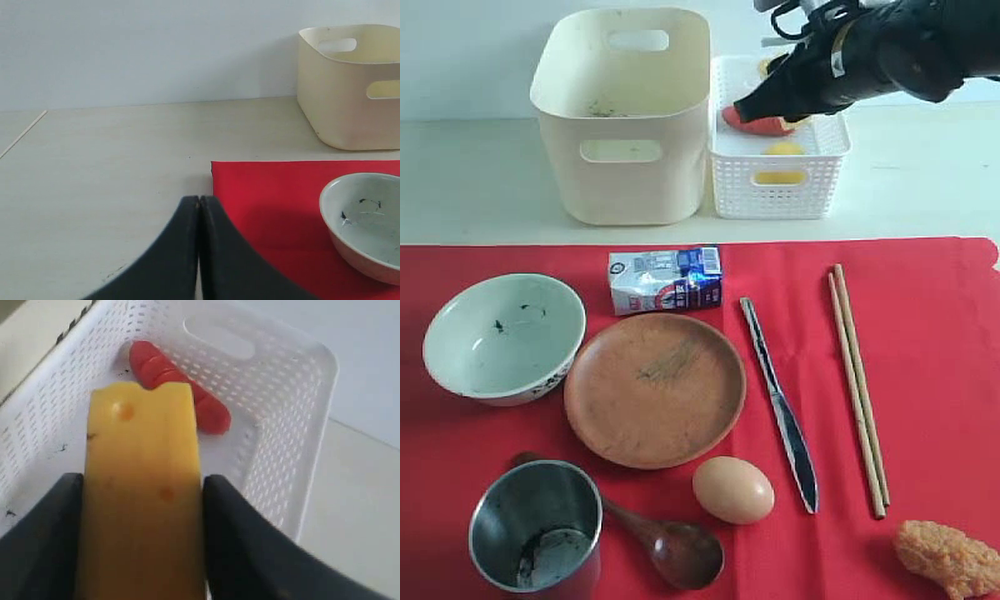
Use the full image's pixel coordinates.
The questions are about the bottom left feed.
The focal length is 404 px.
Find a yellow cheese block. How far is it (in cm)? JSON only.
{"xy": [141, 448], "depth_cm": 11.1}
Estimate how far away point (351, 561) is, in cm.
26.6
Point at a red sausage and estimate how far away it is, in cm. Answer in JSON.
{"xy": [210, 413], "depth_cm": 29.2}
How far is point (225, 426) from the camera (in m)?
0.29
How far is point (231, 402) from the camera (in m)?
0.32
